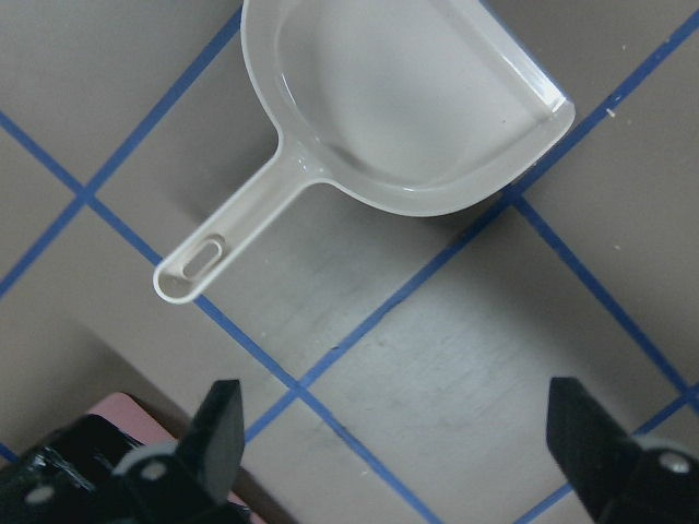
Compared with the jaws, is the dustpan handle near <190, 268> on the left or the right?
Left.
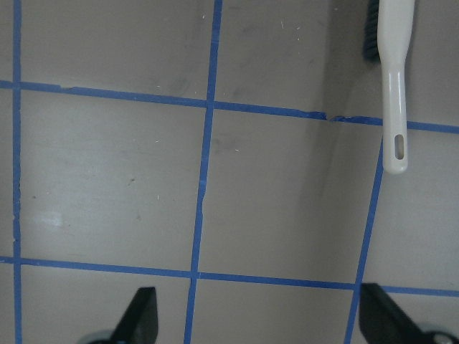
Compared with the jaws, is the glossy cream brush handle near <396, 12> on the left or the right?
Right.
